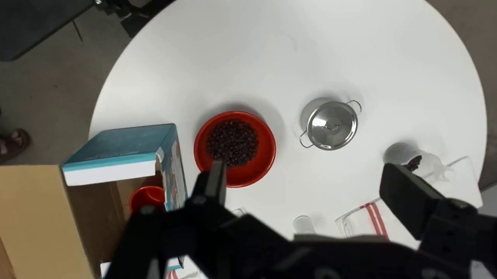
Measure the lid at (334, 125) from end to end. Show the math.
Actual size ≈ 9.6 cm
Endpoints: (307, 125), (357, 125)
Apparent size = 357 - 307 = 50 px
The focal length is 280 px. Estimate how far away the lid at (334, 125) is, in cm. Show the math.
Distance = focal length * actual size / apparent size = 280 * 9.6 / 50 = 53.8 cm
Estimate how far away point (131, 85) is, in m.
0.570
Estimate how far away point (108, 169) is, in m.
0.450
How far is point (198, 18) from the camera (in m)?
0.538
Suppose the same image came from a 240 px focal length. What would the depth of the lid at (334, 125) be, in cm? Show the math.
Distance = focal length * actual size / apparent size = 240 * 9.6 / 50 = 46.1 cm
